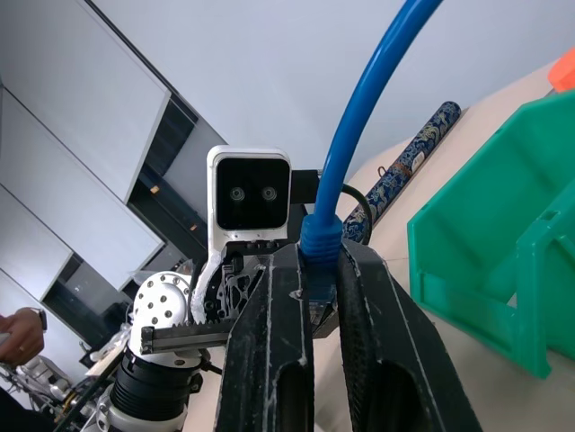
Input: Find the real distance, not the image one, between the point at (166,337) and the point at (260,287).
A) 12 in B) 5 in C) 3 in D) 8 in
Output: B) 5 in
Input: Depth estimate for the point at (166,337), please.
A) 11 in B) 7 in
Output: B) 7 in
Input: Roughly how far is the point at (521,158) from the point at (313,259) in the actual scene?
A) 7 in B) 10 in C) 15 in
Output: B) 10 in
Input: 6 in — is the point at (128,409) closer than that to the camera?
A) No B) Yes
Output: A) No
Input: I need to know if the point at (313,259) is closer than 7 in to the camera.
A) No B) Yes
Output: B) Yes
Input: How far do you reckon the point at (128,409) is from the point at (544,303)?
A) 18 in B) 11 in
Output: B) 11 in
